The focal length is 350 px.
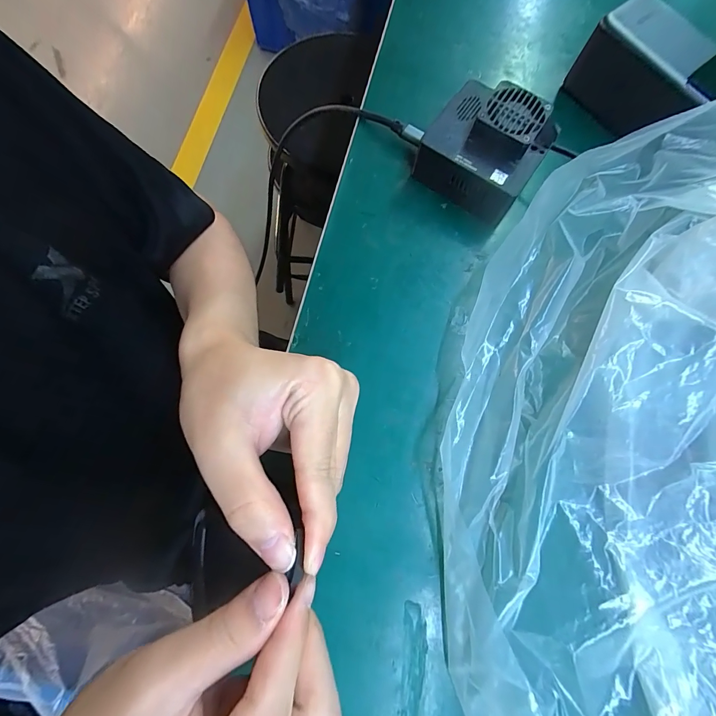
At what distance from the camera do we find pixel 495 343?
227 mm

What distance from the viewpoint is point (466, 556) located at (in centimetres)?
20.5

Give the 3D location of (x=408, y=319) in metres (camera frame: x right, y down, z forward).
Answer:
(0.035, -0.027, 0.243)

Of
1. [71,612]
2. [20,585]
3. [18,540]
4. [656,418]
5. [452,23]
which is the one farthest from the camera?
[71,612]

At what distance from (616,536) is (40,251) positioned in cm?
33.6

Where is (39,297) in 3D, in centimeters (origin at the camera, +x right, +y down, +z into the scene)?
(-16.8, -3.2, 18.6)

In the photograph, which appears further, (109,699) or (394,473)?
(394,473)

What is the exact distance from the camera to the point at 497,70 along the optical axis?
30.1 centimetres

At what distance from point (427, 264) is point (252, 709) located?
243 mm

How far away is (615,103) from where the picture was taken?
0.899ft

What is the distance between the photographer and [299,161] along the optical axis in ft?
2.002

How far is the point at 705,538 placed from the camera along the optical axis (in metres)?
0.179

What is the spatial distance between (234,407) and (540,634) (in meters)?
0.200

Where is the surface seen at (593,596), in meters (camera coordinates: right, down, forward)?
(0.121, 0.123, 0.181)

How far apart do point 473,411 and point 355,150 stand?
0.214 m

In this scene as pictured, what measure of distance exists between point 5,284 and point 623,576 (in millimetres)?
340

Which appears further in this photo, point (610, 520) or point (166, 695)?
point (610, 520)

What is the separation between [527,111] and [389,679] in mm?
353

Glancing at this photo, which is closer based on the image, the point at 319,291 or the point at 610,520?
the point at 610,520

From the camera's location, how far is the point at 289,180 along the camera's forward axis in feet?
2.306

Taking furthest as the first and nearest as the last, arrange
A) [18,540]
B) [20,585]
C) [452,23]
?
[452,23] > [20,585] > [18,540]

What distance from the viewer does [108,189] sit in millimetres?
223

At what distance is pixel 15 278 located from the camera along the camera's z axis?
0.173 m
